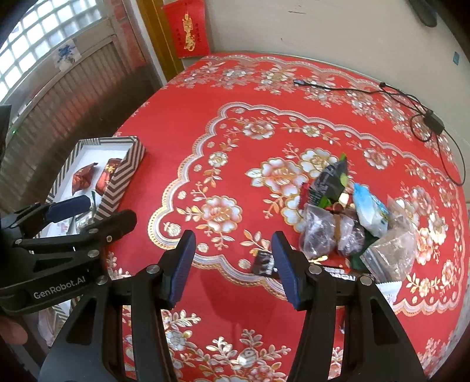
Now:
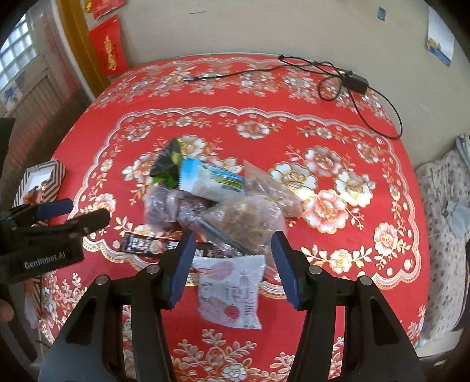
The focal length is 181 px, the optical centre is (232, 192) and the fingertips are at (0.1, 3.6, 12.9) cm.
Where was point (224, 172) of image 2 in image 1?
[380, 204]
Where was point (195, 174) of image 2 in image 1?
[370, 206]
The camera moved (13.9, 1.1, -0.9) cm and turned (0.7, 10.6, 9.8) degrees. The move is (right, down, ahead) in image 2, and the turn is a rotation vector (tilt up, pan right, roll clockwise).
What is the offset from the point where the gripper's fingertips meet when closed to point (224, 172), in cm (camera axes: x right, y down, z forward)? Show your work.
In image 1: (380, 204)
Lens distortion: too large to triangulate
Depth ≈ 18.1 cm
Right of the camera = (x − centre x) × depth ÷ focal length = (224 − 232) × 18.1 ÷ 181 = -0.8 cm
Down from the camera = (y − centre y) × depth ÷ focal length = (172 − 192) × 18.1 ÷ 181 = -2.0 cm
From the fingertips = (right, down, depth) − fingertips = (-0.8, -2.0, 18.1) − (0.1, 3.6, 12.9) = (-0.9, -5.6, 5.2) cm
Would the fingertips close on that exact spot? no
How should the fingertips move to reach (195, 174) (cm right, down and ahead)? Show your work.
In image 1: (370, 206)
Lens distortion: too large to triangulate
Depth ≈ 16.4 cm
Right of the camera = (x − centre x) × depth ÷ focal length = (195 − 232) × 16.4 ÷ 181 = -3.4 cm
Down from the camera = (y − centre y) × depth ÷ focal length = (174 − 192) × 16.4 ÷ 181 = -1.6 cm
From the fingertips = (right, down, depth) − fingertips = (-3.4, -1.6, 16.4) − (0.1, 3.6, 12.9) = (-3.5, -5.2, 3.5) cm
Would the fingertips close on that exact spot? no
